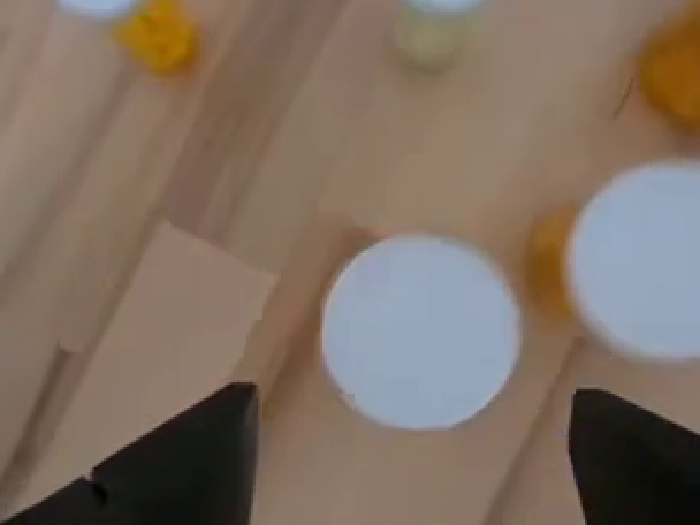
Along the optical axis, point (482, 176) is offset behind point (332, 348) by 67mm.
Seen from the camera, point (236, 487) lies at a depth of 92mm.
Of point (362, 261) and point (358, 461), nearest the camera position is point (362, 261).
